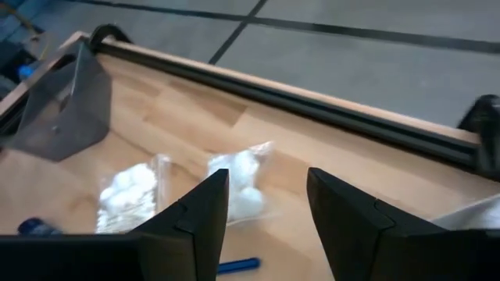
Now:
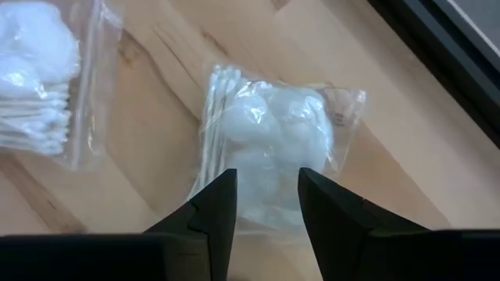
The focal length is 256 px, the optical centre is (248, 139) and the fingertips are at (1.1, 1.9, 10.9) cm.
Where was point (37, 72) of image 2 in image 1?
[141, 189]
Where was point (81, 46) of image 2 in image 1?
[156, 173]
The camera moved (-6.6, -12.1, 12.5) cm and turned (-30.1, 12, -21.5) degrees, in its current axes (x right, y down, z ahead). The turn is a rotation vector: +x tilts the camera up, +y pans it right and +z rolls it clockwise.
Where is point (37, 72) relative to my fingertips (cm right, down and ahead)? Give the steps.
In image 1: (141, 189)
Lens distortion: small
Corrected for the turn = (141, 189) rotated by (30.1, -12, 21.5) degrees = (72, -15)
Disparity in y = -15 − 72 = -87 px
Pixels from centre = -15 − 139 = -154 px
Depth = (focal length × move down − pixels from centre × move ahead) ÷ disparity = (256 × (-12.1) − (-154) × 12.5) ÷ (-87) = (-3097.6 − (-1925)) ÷ (-87) = -1172.6 ÷ (-87) = 13.5 cm
Right of the camera ≈ -11.3 cm
Down from the camera ≈ -3.6 cm
Offset = (right, down, depth) − fingertips = (-11.3, -3.6, 13.5) − (1.1, 1.9, 10.9) = (-12.4, -5.5, 2.6) cm
Between the fingers? no
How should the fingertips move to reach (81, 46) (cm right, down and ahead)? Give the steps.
In image 1: (156, 173)
Lens distortion: small
Corrected for the turn = (156, 173) rotated by (30.1, -12, 21.5) degrees = (95, -28)
Disparity in y = -28 − 46 = -74 px
Pixels from centre = -28 − 139 = -167 px
Depth = (focal length × move down − pixels from centre × move ahead) ÷ disparity = (256 × (-12.1) − (-167) × 12.5) ÷ (-74) = (-3097.6 − (-2087.5)) ÷ (-74) = -1010.1 ÷ (-74) = 13.7 cm
Right of the camera = (x − centre x) × depth ÷ focal length = (81 − 248) × 13.7 ÷ 256 = -8.9 cm
Down from the camera = (y − centre y) × depth ÷ focal length = (46 − 139) × 13.7 ÷ 256 = -5.0 cm
Offset = (right, down, depth) − fingertips = (-8.9, -5.0, 13.7) − (1.1, 1.9, 10.9) = (-10.0, -6.9, 2.8) cm
Between the fingers? no
